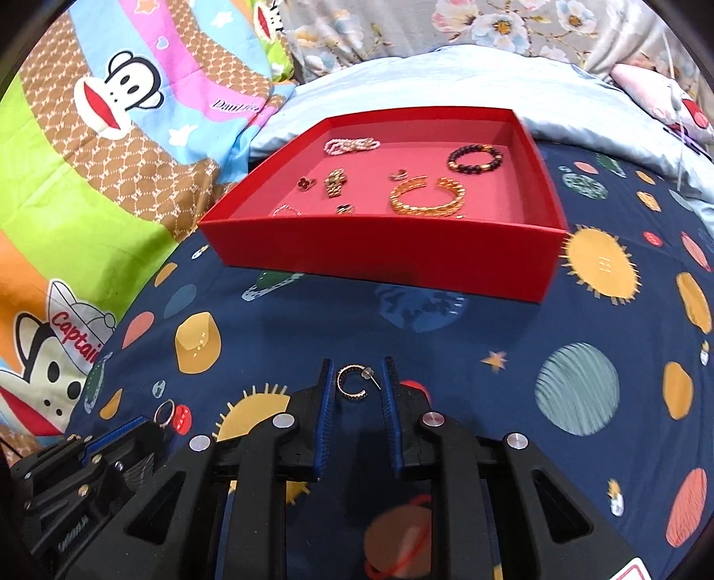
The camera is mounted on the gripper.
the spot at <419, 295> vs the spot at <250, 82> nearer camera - The spot at <419, 295>
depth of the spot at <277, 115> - 0.438 metres
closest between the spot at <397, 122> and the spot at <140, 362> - The spot at <140, 362>
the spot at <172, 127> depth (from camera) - 0.346 metres
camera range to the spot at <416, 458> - 0.066 metres
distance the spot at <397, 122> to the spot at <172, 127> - 0.405 metres
